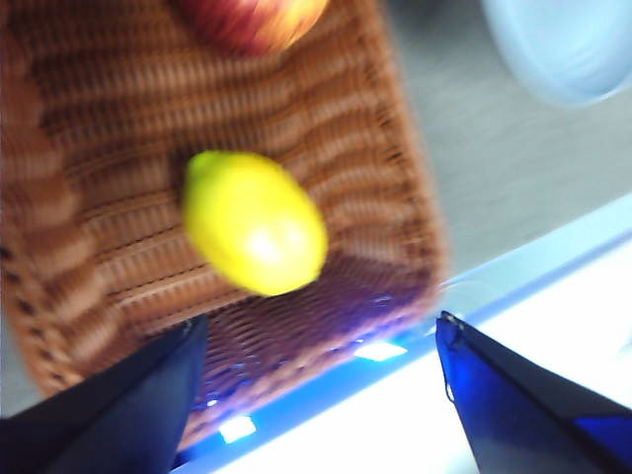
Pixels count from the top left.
the apple distance from lens (meters): 0.200
the lemon_width (meters): 0.056
max dimension of the lemon (meters): 0.083
the basket at pixel (115, 94) to the lemon at pixel (253, 222) straight line (meters): 0.096
distance from camera to the basket (meters): 0.222
